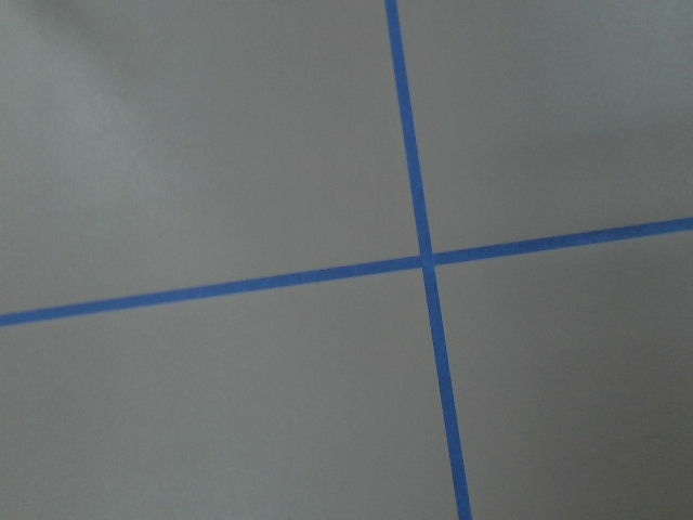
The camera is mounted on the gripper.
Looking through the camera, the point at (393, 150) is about 41cm away.
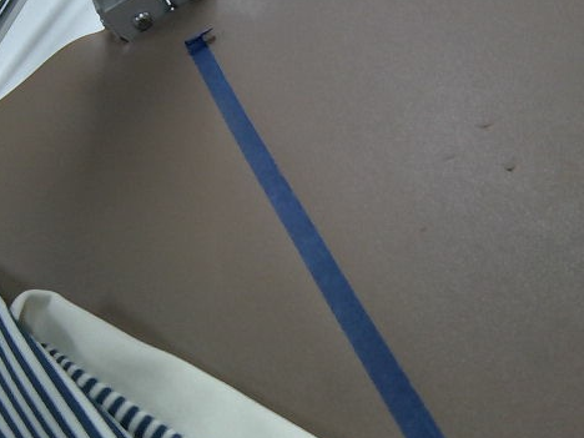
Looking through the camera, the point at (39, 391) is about 21cm away.
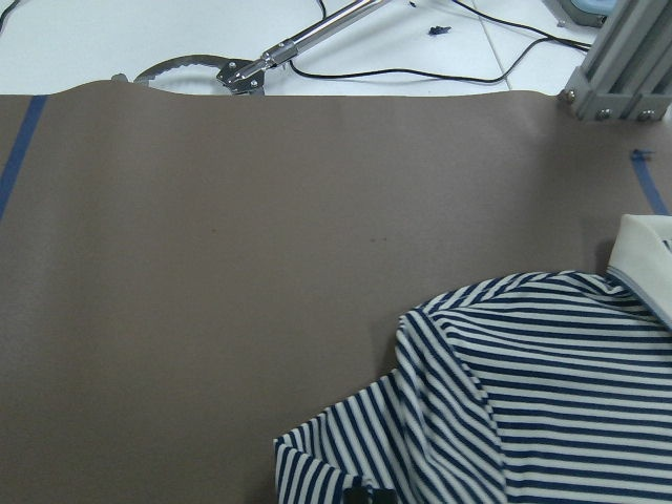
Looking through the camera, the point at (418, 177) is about 31cm away.
